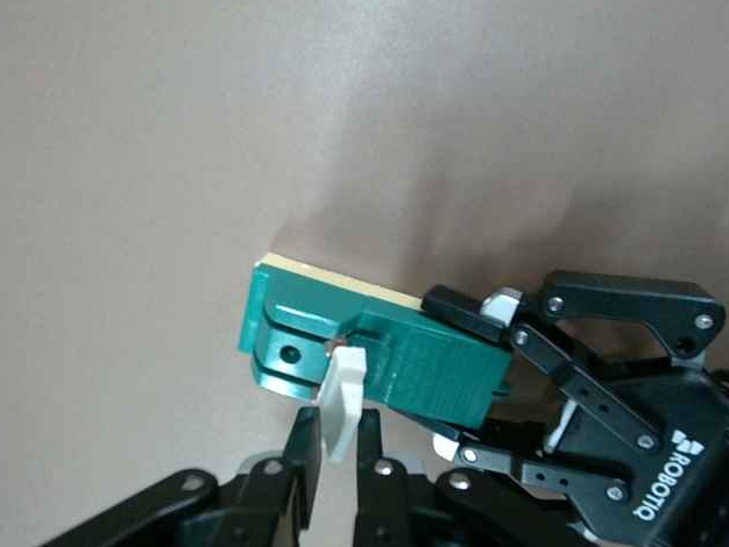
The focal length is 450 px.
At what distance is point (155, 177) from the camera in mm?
213

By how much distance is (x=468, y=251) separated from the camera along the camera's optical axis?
0.677ft

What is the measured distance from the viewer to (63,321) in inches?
9.64

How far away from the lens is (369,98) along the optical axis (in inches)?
7.51

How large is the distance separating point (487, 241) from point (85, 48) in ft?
0.652

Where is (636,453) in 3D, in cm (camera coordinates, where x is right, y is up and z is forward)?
(10.4, -6.9, 17.0)

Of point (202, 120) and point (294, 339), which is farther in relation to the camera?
point (202, 120)

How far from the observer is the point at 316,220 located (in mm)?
210

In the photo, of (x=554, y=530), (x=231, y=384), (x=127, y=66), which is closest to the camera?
(x=554, y=530)

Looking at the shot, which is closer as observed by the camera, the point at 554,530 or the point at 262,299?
the point at 554,530

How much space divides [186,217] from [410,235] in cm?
10.8

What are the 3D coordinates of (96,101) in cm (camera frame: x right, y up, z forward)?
(-12.3, 7.9, 20.5)

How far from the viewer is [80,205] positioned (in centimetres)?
22.2

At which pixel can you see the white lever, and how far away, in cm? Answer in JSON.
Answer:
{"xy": [341, 402], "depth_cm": 15.3}

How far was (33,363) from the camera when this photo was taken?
257 millimetres

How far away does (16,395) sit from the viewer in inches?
10.46

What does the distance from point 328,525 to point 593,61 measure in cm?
27.6

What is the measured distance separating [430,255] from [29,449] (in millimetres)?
276
